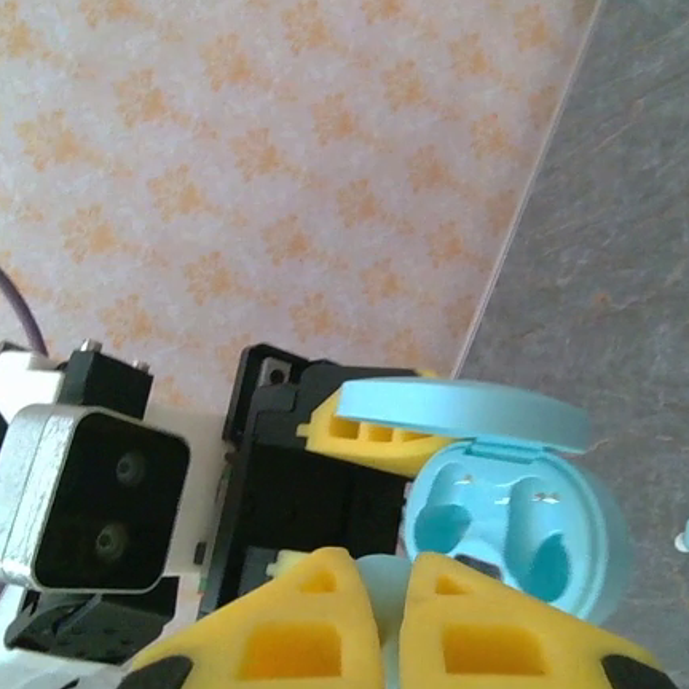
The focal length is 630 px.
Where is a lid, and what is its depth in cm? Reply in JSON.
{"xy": [431, 405], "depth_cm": 11.4}
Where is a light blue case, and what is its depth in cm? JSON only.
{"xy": [500, 501], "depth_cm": 14.1}
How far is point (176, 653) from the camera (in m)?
0.064
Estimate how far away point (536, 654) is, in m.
0.068
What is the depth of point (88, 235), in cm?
61.7
